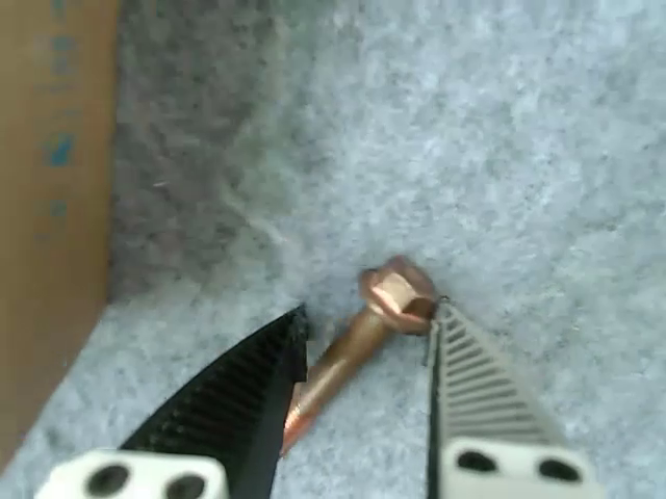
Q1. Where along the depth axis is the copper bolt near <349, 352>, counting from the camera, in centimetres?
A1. Around 12.0 centimetres

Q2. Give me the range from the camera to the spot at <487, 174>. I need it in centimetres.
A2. Around 10.8 centimetres

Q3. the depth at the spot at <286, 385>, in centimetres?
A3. Around 10.9 centimetres

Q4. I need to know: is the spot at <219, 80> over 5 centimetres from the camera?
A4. Yes

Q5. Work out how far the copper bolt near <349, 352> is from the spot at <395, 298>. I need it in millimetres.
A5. Around 20 millimetres

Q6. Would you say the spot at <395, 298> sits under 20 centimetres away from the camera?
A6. Yes

